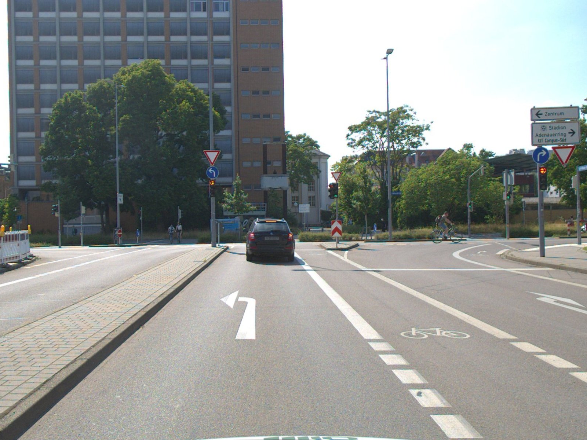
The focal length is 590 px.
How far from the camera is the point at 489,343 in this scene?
7.31 metres

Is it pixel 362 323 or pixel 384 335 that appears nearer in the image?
pixel 384 335

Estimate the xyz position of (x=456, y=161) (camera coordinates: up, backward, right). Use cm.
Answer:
(550, -5902, 1608)

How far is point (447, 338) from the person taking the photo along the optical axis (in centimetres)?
766

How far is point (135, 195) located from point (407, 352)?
61.1 m

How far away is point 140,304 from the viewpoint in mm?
9374

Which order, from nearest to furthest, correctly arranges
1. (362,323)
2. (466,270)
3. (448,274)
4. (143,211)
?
(362,323) → (448,274) → (466,270) → (143,211)

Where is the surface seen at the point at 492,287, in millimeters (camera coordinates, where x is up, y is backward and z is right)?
(-1439, -13310, 4434)

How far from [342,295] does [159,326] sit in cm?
443

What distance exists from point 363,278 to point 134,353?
9.21 m

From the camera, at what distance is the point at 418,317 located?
362 inches

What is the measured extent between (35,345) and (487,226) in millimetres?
59122

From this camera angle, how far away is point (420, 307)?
1031 cm

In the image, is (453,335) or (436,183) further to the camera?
(436,183)

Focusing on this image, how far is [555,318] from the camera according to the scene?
9118 millimetres

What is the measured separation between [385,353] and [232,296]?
17.3ft

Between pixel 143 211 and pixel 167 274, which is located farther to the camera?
pixel 143 211

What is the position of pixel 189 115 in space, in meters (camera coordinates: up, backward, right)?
(11.38, -67.51, -11.89)

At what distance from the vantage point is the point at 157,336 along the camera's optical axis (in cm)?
748

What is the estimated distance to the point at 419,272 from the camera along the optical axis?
55.9ft

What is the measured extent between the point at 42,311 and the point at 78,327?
8.66ft

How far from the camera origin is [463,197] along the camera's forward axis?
57.0 m

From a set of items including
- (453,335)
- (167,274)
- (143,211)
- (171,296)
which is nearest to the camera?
(453,335)
